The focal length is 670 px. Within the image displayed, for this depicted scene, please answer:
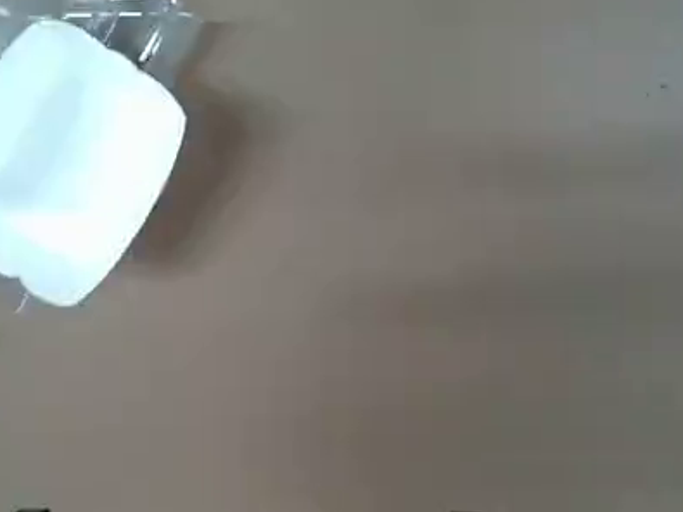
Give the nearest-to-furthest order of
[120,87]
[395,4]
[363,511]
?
[120,87], [395,4], [363,511]

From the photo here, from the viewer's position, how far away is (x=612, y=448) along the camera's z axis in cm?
54.2

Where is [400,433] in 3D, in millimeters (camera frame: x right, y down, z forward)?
(47, 143, 535)

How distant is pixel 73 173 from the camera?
1.253 ft

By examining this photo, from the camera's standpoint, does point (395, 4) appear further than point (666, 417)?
No

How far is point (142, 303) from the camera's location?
510 mm

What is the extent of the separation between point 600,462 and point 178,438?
0.342 meters

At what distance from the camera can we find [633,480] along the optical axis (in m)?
0.547

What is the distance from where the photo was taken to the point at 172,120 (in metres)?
0.390

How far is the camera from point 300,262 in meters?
0.508

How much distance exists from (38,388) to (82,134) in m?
0.247

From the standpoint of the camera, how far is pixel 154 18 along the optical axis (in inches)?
18.48

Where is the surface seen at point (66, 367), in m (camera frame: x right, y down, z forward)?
(-0.221, 0.089, 0.519)

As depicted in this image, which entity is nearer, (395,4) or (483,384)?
(395,4)

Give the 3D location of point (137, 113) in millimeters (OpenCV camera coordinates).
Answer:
(-117, -81, 381)

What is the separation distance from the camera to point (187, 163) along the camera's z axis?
492 millimetres

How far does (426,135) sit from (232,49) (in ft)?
0.492

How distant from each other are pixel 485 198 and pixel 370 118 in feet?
0.332

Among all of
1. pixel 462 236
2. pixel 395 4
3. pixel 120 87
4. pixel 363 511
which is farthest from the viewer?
pixel 363 511

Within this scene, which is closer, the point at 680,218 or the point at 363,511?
the point at 680,218

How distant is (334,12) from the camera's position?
47.5cm

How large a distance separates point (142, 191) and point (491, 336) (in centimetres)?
28.6

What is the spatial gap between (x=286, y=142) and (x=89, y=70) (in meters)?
0.155
